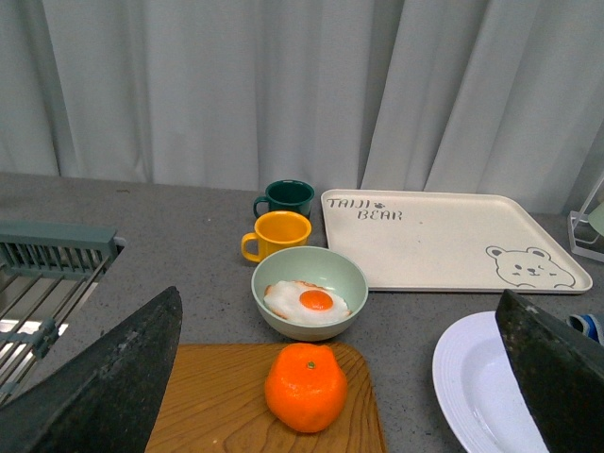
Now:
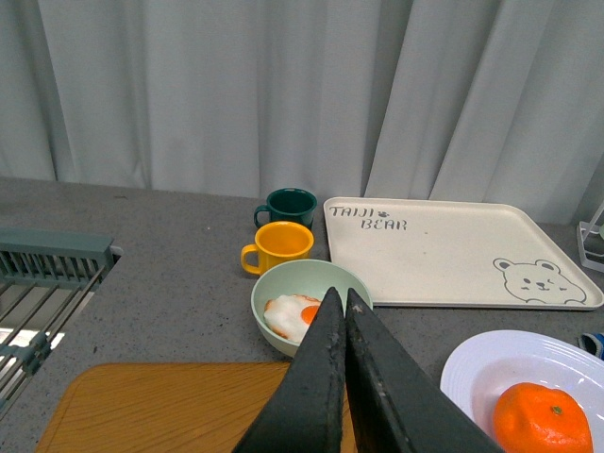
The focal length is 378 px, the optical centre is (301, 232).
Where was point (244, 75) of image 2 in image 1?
[243, 71]
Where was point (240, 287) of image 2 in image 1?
[240, 274]
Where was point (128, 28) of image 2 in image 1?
[130, 26]
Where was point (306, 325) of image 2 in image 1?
[304, 308]
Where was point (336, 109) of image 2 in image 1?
[332, 102]
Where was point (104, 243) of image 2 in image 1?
[108, 235]
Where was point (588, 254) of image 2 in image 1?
[578, 241]
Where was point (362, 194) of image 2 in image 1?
[359, 186]
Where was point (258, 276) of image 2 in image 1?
[257, 263]
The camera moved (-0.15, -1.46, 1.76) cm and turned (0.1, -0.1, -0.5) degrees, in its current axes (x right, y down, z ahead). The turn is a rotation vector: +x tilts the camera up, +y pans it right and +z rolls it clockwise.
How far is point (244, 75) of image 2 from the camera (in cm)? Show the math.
Match in image 1: (243, 71)
Lens distortion: small
Corrected for the turn = (243, 71) rotated by (-0.1, 0.1, 0.5) degrees = (245, 71)
Disparity in y = 71 − 75 = -4 px, too small to triangulate
Estimated depth ≈ 58.4 cm
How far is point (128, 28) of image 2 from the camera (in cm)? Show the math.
Match in image 1: (130, 26)
Lens distortion: small
Corrected for the turn = (130, 26) rotated by (-0.1, 0.1, 0.5) degrees = (133, 26)
Disparity in x = 133 − 128 = 5 px, too small to triangulate
Estimated depth ≈ 56.7 cm
